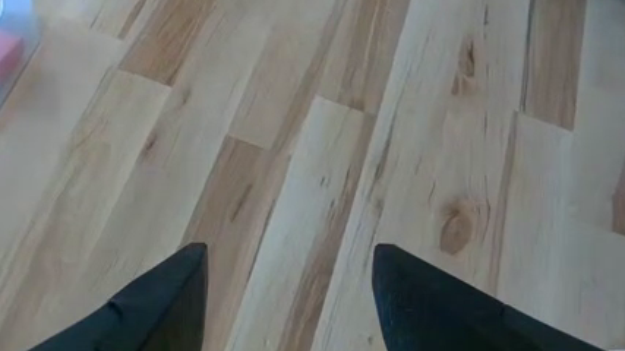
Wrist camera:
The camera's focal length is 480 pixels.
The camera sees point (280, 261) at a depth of 0.268m.
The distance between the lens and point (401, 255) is 0.102m.
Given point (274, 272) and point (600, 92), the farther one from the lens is point (600, 92).
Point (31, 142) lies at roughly 0.263m from the camera.
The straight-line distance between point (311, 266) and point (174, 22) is 0.185m.
